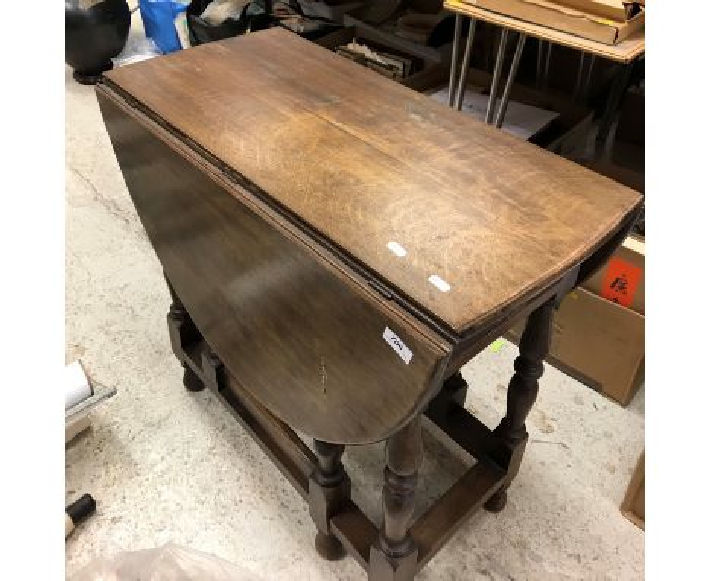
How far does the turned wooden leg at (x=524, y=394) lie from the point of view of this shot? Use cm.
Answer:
around 246.2 centimeters
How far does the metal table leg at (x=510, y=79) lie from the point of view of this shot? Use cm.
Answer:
around 293.9 centimeters
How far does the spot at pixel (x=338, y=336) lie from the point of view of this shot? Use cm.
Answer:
around 204.2 centimeters
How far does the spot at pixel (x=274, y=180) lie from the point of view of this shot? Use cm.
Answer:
around 212.5 centimeters
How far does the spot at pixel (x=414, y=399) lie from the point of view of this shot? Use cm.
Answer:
around 192.2 centimeters
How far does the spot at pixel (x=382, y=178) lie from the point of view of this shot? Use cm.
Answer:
around 213.0 centimeters
